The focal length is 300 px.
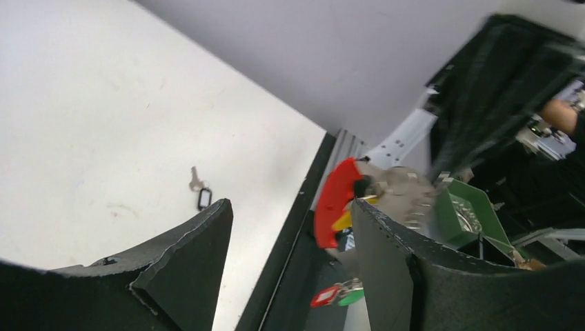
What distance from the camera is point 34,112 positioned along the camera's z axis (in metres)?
0.468

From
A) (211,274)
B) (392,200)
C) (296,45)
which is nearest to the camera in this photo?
(211,274)

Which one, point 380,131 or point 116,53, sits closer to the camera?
point 116,53

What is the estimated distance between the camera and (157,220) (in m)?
0.458

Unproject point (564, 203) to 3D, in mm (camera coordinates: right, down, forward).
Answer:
(1319, 174, 1453)

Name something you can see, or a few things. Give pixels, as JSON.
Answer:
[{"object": "red tag", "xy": [324, 296]}]

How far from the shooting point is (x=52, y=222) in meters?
0.389

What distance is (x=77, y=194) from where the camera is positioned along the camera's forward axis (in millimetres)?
425

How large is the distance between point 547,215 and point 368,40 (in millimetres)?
1542

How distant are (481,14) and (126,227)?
2.503 ft

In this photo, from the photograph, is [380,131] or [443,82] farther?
[380,131]

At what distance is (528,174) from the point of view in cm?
161.7

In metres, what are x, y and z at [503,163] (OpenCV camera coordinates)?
(1.396, -0.035, 1.992)

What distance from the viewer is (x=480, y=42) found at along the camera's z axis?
8.40 inches

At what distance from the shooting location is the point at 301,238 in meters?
0.569

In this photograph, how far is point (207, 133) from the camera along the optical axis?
0.615 meters

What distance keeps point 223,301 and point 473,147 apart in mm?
380

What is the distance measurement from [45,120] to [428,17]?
0.751 m
